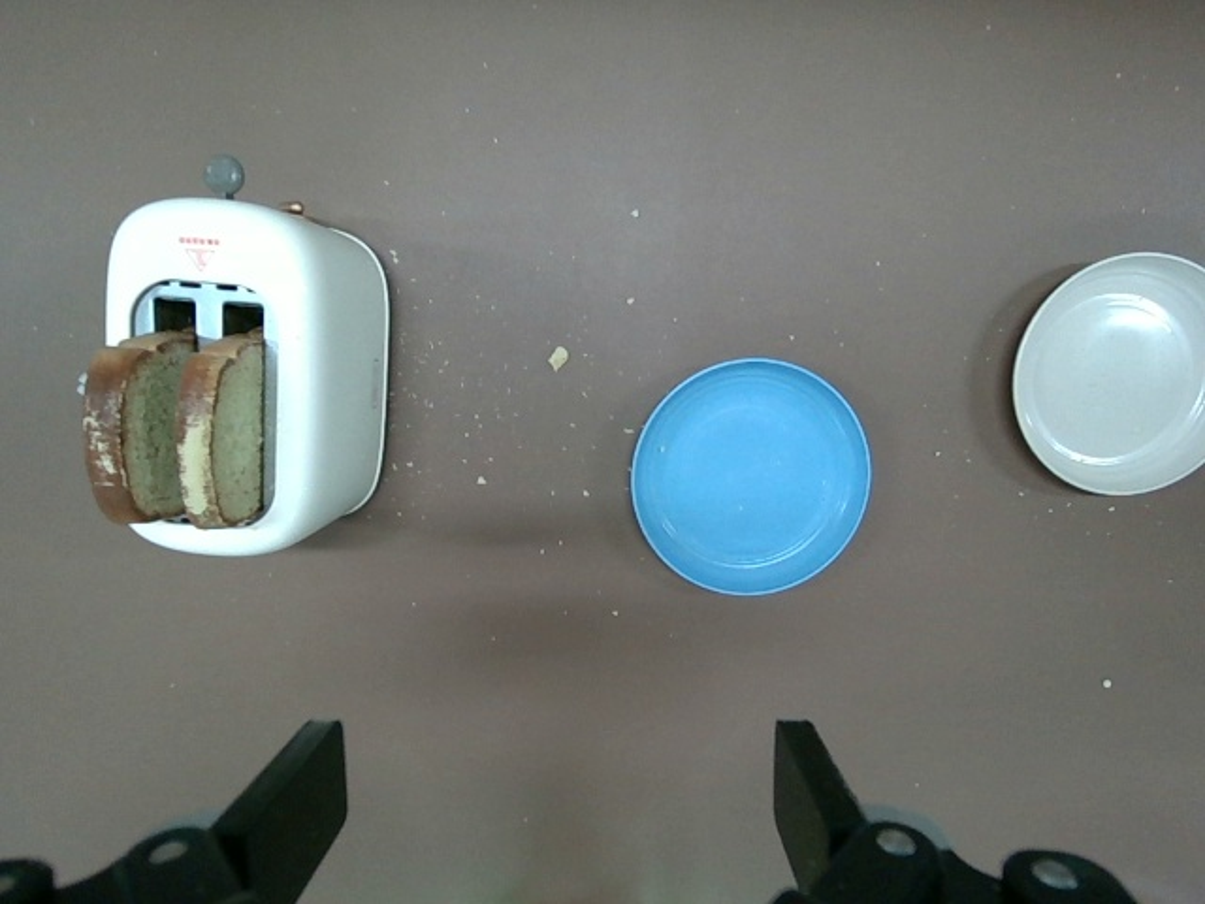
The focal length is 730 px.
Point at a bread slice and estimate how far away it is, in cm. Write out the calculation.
Position in the image: (132, 390)
Endpoints: (128, 523), (142, 335)
Size in pixels = √((142 - 128)² + (523 - 335)²) = 189 px
Real size ≈ 10.3 cm
Depth = focal length × real size / size in pixels = 730 × 10.3 / 189 = 39.8 cm
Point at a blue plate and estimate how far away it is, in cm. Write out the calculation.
Position in the image: (750, 466)
Endpoints: (666, 562), (836, 392)
Size in pixels = √((836 - 666)² + (562 - 392)²) = 240 px
Real size ≈ 19.9 cm
Depth = focal length × real size / size in pixels = 730 × 19.9 / 240 = 60.5 cm
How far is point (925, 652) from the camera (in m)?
0.655
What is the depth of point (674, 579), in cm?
63.8
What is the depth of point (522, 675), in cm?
65.0
